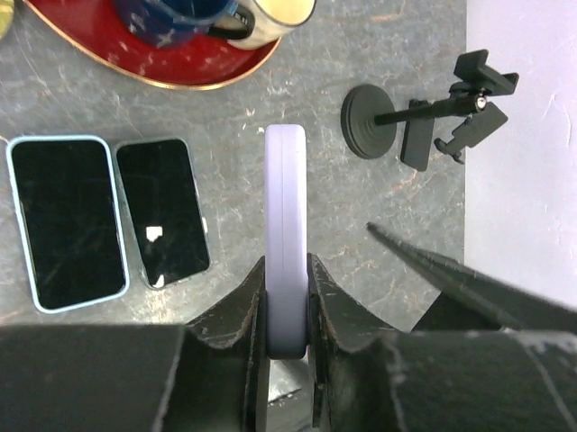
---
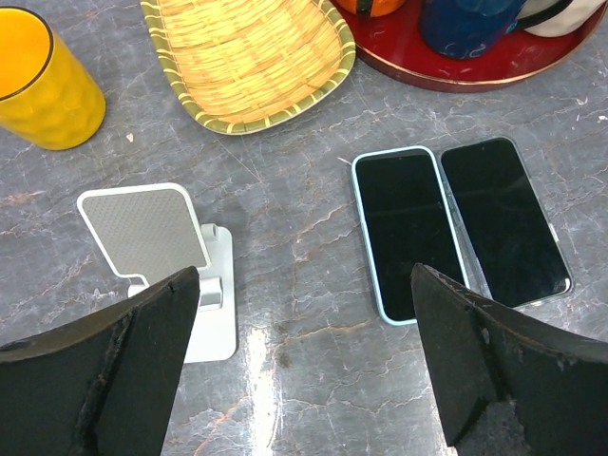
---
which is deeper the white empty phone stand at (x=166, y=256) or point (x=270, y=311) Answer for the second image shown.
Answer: Point (x=270, y=311)
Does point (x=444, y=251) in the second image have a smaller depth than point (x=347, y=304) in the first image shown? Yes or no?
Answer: No
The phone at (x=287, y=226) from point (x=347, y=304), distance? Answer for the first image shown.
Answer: Roughly 3.0 centimeters
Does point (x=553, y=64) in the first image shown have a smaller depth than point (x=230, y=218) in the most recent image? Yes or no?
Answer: No
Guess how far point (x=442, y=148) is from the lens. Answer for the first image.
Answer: Roughly 55.4 centimeters
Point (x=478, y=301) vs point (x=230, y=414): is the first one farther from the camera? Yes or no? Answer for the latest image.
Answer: No
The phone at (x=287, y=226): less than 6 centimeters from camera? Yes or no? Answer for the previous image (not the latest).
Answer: No
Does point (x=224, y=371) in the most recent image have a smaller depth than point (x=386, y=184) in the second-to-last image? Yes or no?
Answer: Yes
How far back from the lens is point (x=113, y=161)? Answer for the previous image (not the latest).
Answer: Roughly 32.5 centimeters
